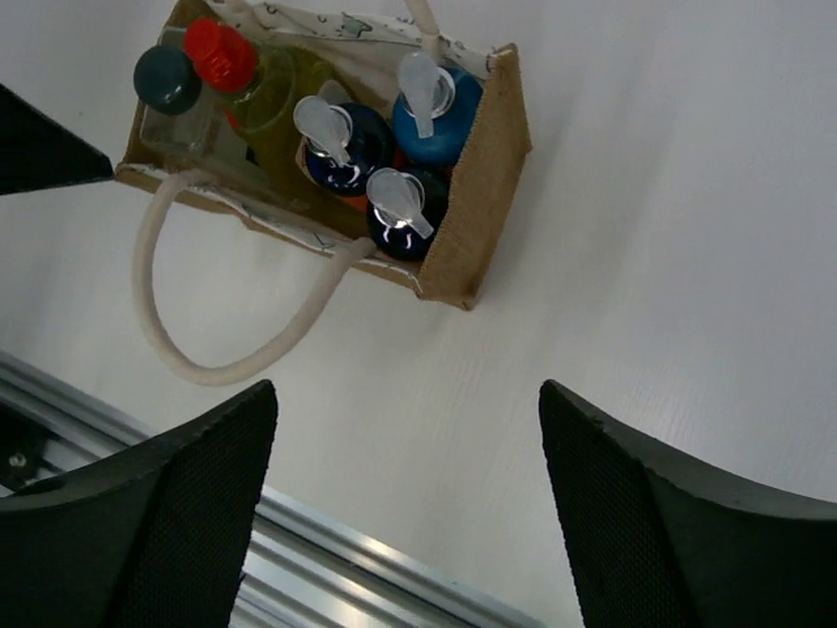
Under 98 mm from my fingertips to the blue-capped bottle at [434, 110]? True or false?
false
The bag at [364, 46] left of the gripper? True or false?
true
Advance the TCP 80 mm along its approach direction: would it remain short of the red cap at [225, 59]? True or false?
true
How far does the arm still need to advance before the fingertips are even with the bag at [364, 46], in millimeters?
around 234 mm
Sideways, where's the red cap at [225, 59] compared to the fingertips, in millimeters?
left 89 mm
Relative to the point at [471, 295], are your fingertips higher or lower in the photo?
lower
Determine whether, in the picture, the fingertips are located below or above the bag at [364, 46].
below
